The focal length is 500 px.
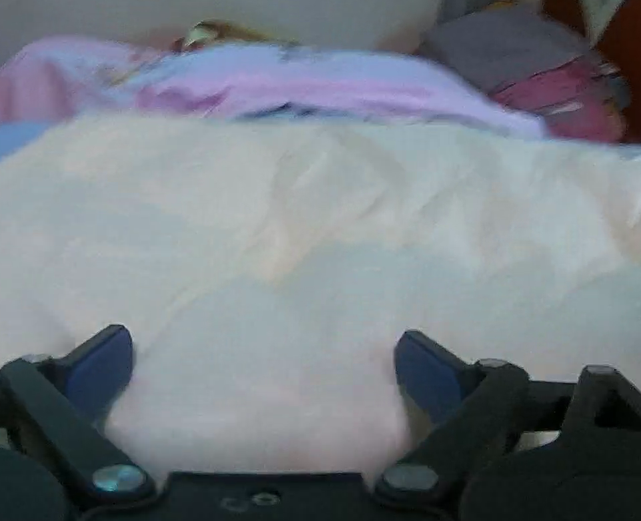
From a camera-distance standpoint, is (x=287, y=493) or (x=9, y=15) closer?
(x=287, y=493)

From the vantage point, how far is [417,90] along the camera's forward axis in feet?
2.166

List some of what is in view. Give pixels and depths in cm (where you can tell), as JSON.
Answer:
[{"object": "pink blanket", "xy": [312, 87], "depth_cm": 61.6}, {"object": "cream garment", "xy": [279, 233]}]

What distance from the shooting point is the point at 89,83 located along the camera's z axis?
765 mm

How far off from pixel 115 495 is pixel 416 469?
0.042m

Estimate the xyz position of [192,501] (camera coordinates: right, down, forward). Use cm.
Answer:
(-1.6, 3.2, 5.8)

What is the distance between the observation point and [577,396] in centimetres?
8.7

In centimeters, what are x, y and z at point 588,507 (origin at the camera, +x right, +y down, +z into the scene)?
(3.7, 3.4, 5.4)

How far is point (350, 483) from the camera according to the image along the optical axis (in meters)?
0.063

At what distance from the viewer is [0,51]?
1.361 metres

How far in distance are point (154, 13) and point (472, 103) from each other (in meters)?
1.250

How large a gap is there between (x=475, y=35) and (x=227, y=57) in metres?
1.111

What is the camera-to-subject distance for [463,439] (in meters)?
0.076

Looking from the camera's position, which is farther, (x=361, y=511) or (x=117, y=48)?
(x=117, y=48)

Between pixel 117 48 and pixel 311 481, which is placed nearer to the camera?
pixel 311 481

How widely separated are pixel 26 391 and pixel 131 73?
2.792 feet

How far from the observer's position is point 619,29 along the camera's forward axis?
53.22 inches

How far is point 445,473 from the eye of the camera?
67mm
